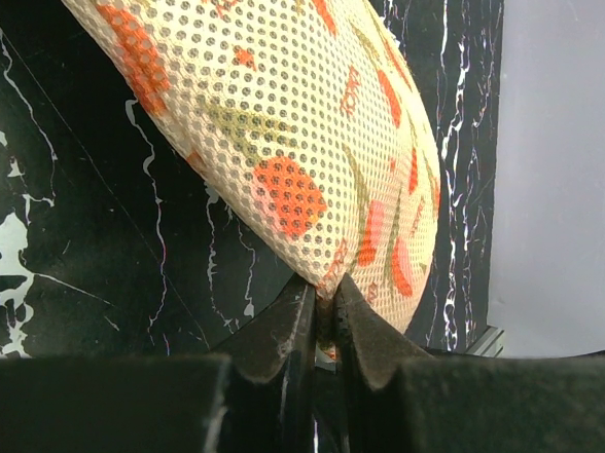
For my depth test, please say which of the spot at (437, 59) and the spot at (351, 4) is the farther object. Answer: The spot at (437, 59).
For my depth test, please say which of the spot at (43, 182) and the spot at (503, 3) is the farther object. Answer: The spot at (503, 3).
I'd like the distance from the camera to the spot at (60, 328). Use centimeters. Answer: 17.3cm.
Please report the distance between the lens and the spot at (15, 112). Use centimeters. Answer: 15.3cm.
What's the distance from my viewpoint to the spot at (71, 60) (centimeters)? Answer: 16.3cm.
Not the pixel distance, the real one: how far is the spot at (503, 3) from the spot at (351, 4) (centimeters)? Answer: 39.5cm.
